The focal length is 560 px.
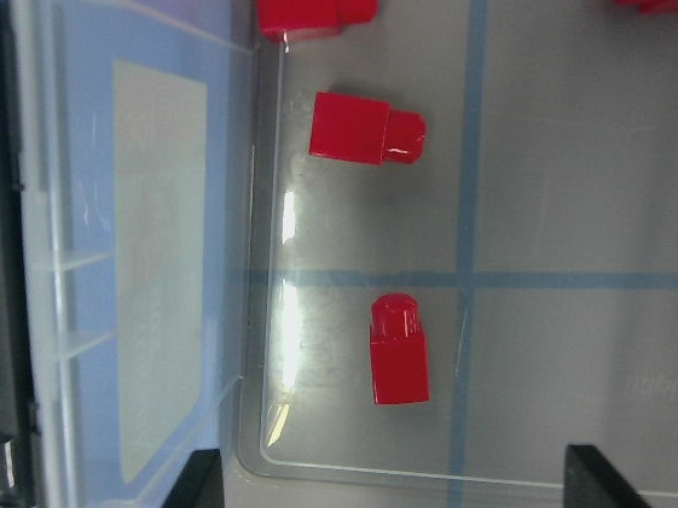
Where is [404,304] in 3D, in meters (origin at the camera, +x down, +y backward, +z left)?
(0.034, -0.377, -0.044)

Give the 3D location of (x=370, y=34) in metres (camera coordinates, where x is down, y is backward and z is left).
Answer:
(-0.147, -0.375, -0.021)

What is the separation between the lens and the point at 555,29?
1.146 feet

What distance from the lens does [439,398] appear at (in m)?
0.42

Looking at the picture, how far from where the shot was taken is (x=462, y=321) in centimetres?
40.1

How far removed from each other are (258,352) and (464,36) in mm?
267

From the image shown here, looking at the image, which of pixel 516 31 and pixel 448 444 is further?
pixel 448 444

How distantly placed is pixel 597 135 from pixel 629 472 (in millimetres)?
238

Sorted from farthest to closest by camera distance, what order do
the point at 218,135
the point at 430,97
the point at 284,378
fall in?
1. the point at 284,378
2. the point at 430,97
3. the point at 218,135

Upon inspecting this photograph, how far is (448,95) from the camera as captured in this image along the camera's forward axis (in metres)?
0.38

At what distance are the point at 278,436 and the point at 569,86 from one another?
1.071 ft

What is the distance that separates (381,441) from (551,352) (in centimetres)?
14.3

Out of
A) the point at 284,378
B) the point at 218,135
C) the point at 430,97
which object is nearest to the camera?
the point at 218,135

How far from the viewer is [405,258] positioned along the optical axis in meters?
0.40

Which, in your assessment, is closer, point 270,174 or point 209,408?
point 209,408

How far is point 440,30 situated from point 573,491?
1.015ft

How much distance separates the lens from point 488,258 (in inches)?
15.35

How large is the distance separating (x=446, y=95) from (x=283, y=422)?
0.889 feet

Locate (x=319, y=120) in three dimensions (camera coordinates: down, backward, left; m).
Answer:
(-0.086, -0.359, 0.012)

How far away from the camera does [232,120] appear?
1.130ft

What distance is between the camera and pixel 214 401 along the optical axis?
361 millimetres

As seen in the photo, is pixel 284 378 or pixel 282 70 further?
pixel 284 378

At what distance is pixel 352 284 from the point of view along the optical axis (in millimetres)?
406
